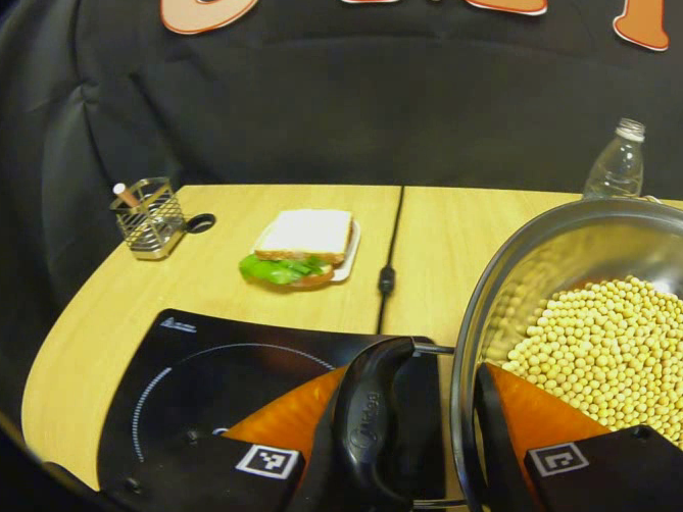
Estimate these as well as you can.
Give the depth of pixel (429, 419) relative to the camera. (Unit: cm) 20.3cm.
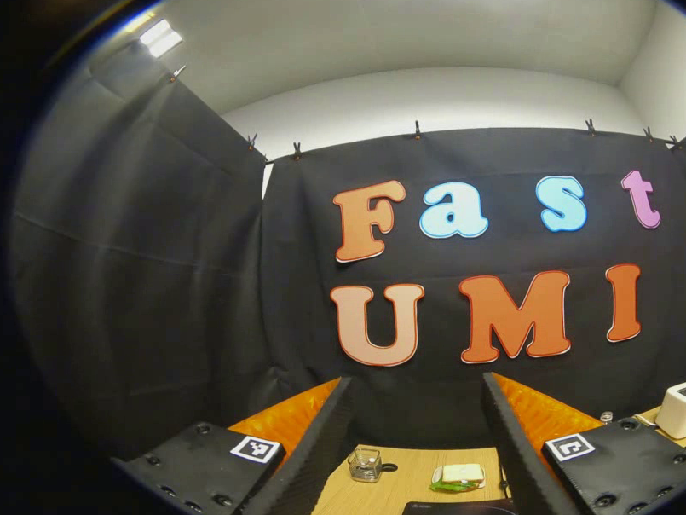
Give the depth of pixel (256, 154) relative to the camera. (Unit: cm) 105.0cm.
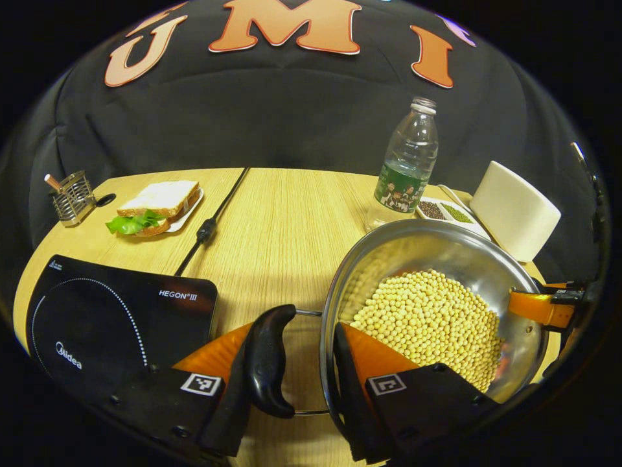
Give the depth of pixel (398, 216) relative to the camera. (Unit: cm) 27.5cm.
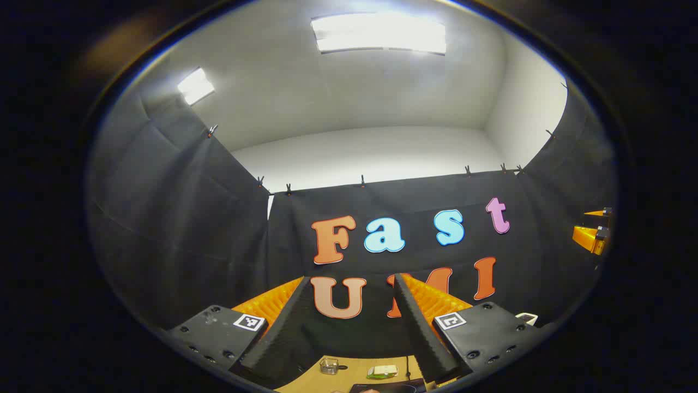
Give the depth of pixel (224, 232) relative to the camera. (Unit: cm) 62.4cm.
